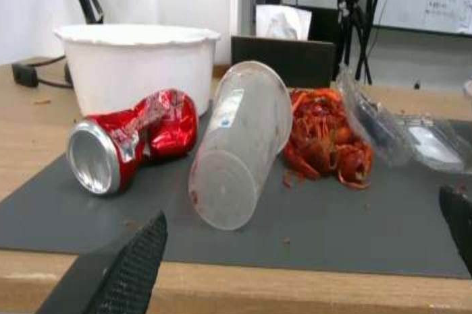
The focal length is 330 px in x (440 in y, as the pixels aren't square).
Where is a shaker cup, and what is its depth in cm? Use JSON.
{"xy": [240, 143], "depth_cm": 27.0}
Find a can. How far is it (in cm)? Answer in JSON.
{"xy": [128, 137], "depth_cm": 30.7}
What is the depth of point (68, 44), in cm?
41.5
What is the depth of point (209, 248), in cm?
26.2
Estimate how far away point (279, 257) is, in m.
0.259
